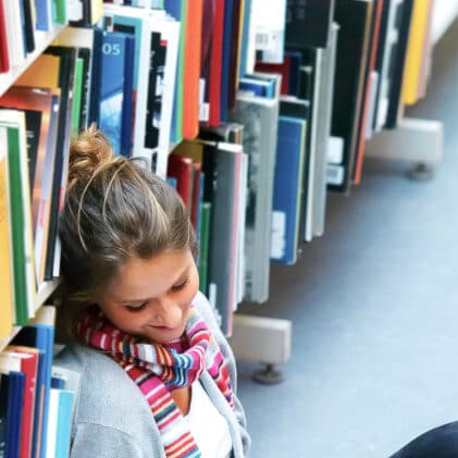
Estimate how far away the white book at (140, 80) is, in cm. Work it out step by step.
Opposite edges: (128, 7), (148, 164)
Actual span ≈ 25.1 cm
Span in pixels = √((148 − 128)² + (164 − 7)²) = 158 px
Focal length ≈ 3490 px
Depth = focal length × actual span / span in pixels = 3490 × 25.1 / 158 = 554.4 cm
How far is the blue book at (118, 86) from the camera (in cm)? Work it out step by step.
Opposite edges: (119, 32), (116, 152)
Actual span ≈ 18.9 cm
Span in pixels = √((119 − 116)² + (152 − 32)²) = 120 px
Depth = focal length × actual span / span in pixels = 3490 × 18.9 / 120 = 549.7 cm
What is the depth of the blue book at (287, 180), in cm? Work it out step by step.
Opposite edges: (293, 116), (283, 264)
Actual span ≈ 28.3 cm
Span in pixels = √((293 − 283)² + (264 − 116)²) = 148 px
Depth = focal length × actual span / span in pixels = 3490 × 28.3 / 148 = 667.3 cm
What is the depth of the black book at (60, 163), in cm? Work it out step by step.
Opposite edges: (63, 47), (56, 276)
Actual span ≈ 34.1 cm
Span in pixels = √((63 − 56)² + (276 − 47)²) = 229 px
Depth = focal length × actual span / span in pixels = 3490 × 34.1 / 229 = 519.7 cm
